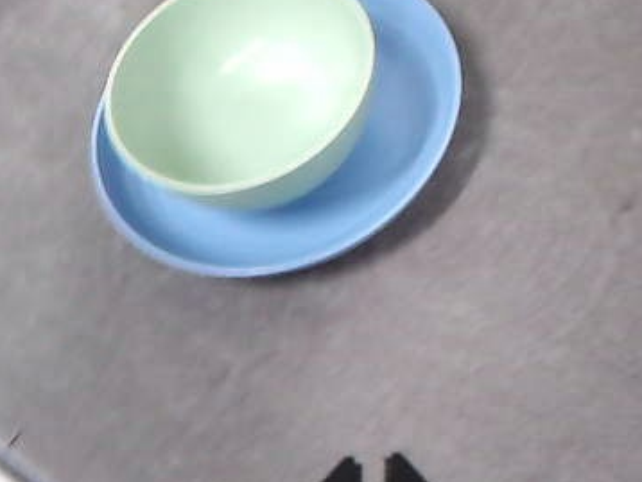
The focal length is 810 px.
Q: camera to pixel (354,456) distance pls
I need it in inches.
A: 14.0 inches
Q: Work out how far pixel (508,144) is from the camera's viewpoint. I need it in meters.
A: 0.418 meters
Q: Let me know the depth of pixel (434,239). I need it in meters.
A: 0.400 meters
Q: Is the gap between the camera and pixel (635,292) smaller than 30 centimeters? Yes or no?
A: No
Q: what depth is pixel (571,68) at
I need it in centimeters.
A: 43.2 centimeters
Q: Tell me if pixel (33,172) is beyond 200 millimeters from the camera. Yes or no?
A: Yes
